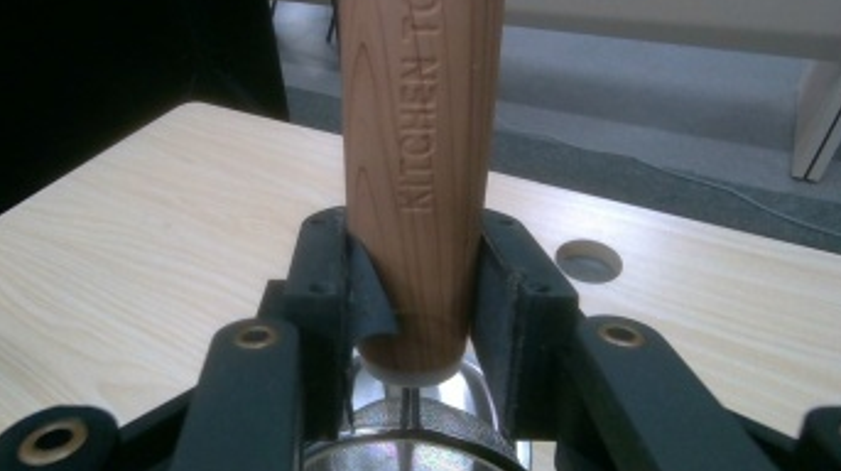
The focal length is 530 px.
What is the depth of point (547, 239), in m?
0.443
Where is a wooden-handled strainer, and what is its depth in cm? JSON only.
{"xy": [425, 131], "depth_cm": 8.1}
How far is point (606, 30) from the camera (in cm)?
149.5
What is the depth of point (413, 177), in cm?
8.4
